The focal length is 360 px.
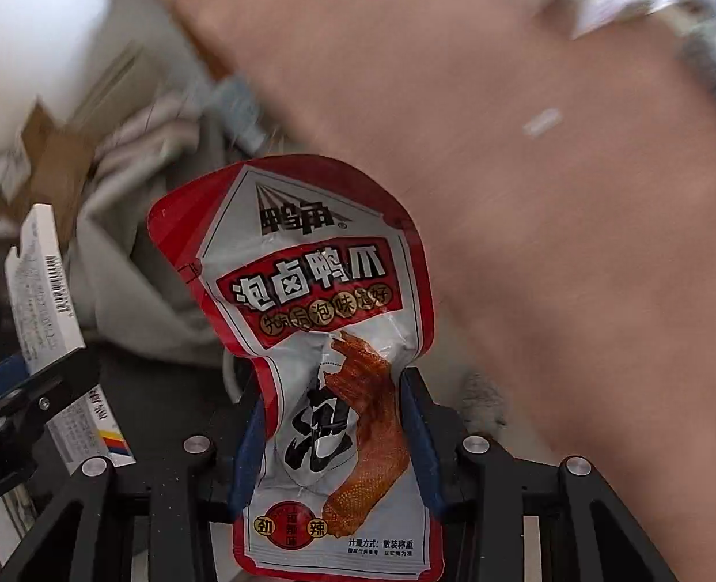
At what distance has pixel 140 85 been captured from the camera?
56.5 cm

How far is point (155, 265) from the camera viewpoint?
0.54 meters

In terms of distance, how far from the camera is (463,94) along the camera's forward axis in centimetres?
16.5

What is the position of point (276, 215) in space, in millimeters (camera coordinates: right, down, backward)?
(-23, -21, -97)

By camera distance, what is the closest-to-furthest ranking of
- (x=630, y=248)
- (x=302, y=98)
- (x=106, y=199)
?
(x=630, y=248) < (x=302, y=98) < (x=106, y=199)

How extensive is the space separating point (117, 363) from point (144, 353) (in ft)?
0.20

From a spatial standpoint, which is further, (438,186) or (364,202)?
(438,186)

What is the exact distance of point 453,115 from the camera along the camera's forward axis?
0.541 feet

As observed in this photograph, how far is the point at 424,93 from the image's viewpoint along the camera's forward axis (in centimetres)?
17.0

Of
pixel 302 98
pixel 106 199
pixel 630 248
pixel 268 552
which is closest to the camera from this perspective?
pixel 268 552

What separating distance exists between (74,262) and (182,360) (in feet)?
1.14

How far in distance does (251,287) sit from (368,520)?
7.4 centimetres

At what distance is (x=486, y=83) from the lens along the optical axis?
0.537ft

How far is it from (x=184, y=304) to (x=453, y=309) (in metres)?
0.51

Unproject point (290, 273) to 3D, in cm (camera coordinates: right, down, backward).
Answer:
(-1.9, -0.5, -9.8)

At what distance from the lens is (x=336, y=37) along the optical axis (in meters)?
0.19

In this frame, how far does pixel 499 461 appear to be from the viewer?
6.9 cm

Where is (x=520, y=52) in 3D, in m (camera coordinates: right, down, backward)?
(0.101, -0.141, -0.162)

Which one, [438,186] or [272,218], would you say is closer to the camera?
[272,218]

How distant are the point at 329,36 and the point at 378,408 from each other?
21.9cm

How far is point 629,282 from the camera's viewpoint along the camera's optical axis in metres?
0.14

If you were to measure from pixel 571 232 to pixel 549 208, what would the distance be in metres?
0.02

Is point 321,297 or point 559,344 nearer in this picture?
point 321,297
